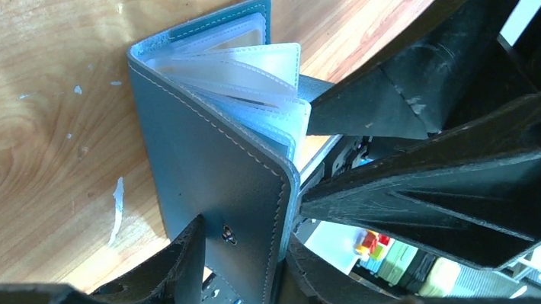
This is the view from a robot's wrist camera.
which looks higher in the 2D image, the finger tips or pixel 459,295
The finger tips.
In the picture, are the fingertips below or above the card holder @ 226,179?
Below.
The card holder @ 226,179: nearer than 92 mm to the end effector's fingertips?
Yes.
